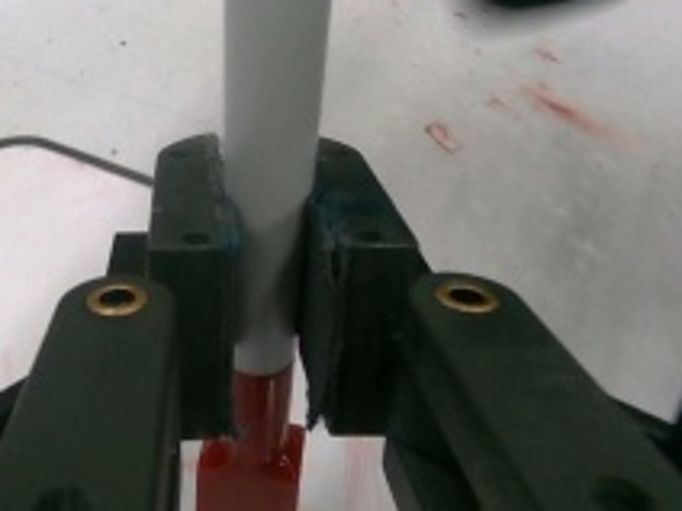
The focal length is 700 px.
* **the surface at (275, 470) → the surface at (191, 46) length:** 19.1 centimeters
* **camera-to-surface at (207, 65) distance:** 24.3 centimeters
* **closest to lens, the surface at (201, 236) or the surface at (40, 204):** the surface at (201, 236)
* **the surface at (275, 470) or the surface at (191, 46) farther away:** the surface at (191, 46)
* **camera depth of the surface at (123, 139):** 21.3 centimeters
